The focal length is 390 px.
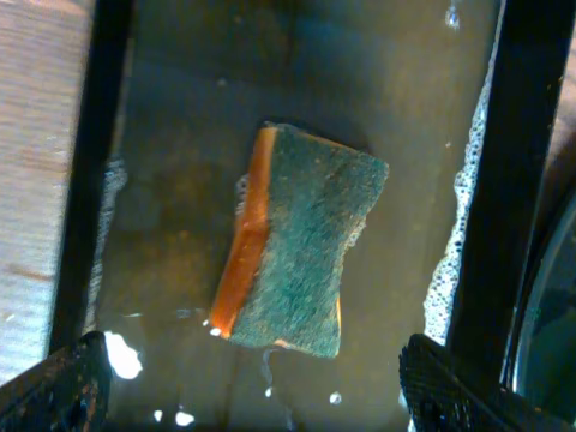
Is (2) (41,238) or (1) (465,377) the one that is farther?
(2) (41,238)

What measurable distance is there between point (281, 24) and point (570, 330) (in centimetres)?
22.9

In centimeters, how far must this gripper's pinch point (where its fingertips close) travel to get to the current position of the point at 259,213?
7.4

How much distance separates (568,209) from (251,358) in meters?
0.18

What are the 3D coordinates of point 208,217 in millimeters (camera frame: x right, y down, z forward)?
(-37, 1, 175)

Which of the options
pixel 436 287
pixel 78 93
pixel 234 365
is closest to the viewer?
pixel 78 93

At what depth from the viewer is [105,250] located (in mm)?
164

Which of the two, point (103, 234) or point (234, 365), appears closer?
point (103, 234)

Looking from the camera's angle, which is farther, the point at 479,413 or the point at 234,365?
the point at 234,365

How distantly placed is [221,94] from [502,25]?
5.83 inches

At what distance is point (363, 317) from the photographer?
200 mm

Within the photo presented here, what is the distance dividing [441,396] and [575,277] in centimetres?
19.7

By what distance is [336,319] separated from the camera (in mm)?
166

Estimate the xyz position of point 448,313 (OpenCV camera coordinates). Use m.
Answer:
(0.083, 0.051, 0.210)

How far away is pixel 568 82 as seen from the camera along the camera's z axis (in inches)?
8.72

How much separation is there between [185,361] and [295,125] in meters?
0.12

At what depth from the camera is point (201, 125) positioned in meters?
0.17

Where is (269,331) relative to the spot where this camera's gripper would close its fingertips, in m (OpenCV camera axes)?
(0.001, 0.014, 0.065)

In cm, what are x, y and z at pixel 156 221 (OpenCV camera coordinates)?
(-5.9, 0.2, 16.9)

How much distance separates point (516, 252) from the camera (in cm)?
18.6

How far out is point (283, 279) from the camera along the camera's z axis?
0.521ft

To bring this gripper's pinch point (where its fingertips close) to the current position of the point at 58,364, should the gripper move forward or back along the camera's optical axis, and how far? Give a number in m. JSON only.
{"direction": "back", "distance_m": 0.024}

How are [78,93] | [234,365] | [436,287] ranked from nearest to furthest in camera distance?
[78,93], [234,365], [436,287]

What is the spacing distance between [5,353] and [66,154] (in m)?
0.09

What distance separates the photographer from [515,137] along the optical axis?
7.72 inches

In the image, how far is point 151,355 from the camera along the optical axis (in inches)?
6.81

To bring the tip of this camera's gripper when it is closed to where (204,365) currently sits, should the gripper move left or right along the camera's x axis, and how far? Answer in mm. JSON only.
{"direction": "left", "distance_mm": 31}
